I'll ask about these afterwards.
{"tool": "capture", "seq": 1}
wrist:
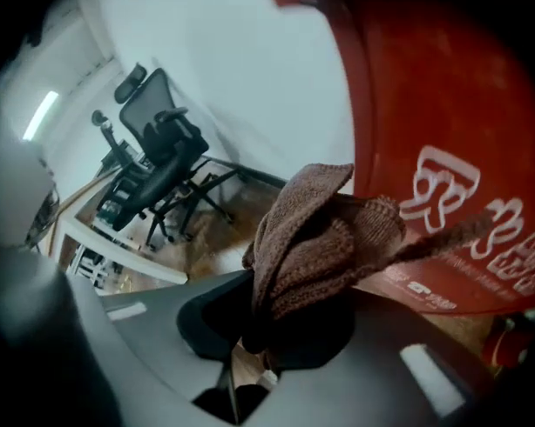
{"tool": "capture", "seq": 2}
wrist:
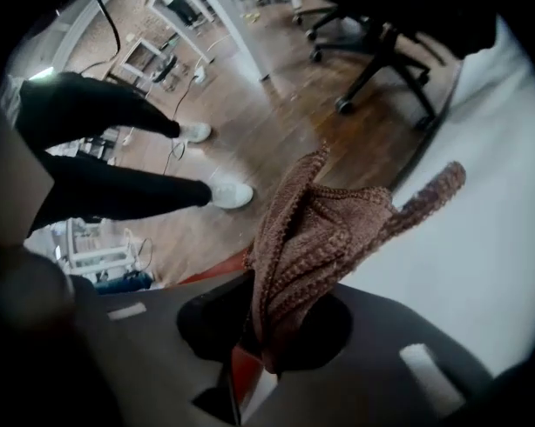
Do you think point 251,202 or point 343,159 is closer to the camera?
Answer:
point 343,159
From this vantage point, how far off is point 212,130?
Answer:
approximately 21.2 in
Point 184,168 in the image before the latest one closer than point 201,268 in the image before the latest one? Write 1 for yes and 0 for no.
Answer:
1
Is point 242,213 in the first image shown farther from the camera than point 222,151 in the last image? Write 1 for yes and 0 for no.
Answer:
1
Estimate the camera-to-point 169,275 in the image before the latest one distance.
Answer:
approximately 20.4 in
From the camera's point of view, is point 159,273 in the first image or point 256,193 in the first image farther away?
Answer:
point 256,193 in the first image
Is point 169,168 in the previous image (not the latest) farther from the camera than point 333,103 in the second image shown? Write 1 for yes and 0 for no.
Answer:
1
